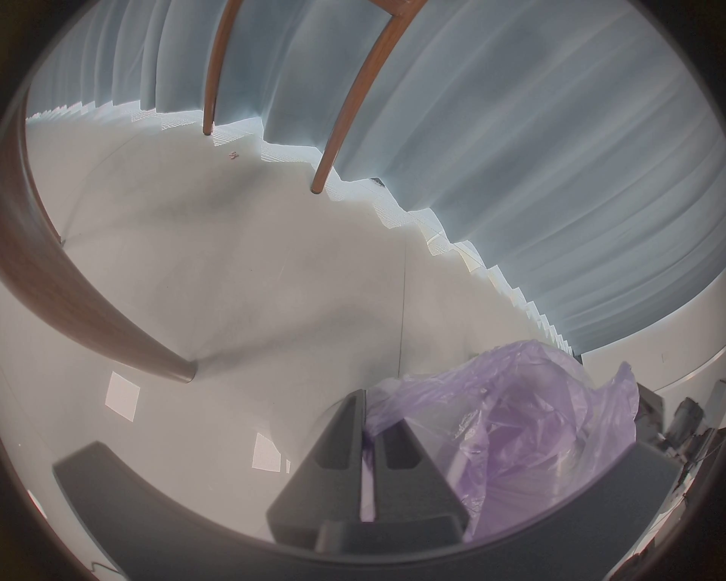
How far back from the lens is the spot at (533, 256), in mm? 594
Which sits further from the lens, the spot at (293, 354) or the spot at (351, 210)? spot at (351, 210)
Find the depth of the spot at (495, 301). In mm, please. 637
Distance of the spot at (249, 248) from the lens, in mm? 288
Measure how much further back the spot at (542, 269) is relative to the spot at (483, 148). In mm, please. 249
